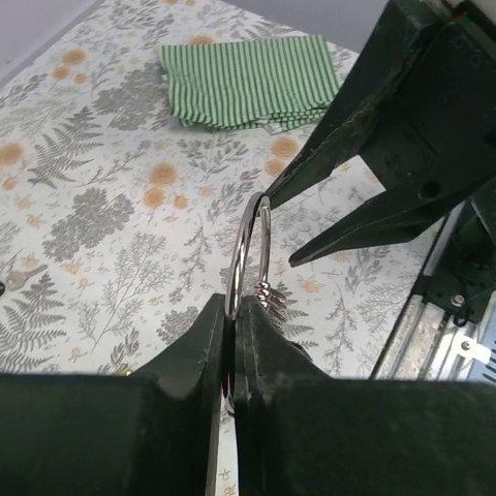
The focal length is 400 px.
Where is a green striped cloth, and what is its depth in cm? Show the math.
Pixel: (276, 85)
Endpoints: (169, 92), (338, 80)
Apparent size = √((338 − 169)² + (92 − 80)²) = 169 px
True size ≈ 26.4 cm
Depth = focal length × true size ÷ apparent size = 400 × 26.4 ÷ 169 = 62.5 cm
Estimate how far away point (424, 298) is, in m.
0.493
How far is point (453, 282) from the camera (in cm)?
49.1
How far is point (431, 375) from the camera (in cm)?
45.4
